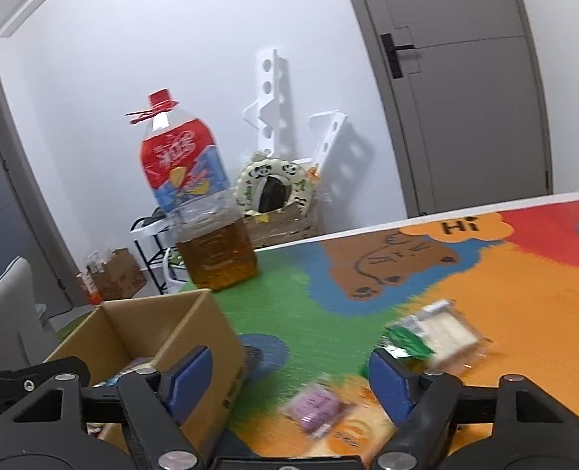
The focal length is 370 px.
> Compare the depth of the pink packet seen at [317, 406] and the point at [61, 14]. Which is farther?
the point at [61, 14]
> How far is the bright patterned tabletop seen at [551, 316] from where the picture was taken? Answer in feet.
approximately 0.9 feet
> farther from camera: the point at [358, 185] or the point at [380, 14]?
the point at [358, 185]
> depth of the point at [274, 176]
Answer in feet.
approximately 5.5 feet
> What's the camera depth reading for the point at [19, 240]? Answer in feet.
approximately 7.7 feet
> What is the depth value of the point at [72, 266]? Answer in feet.
approximately 8.2 feet
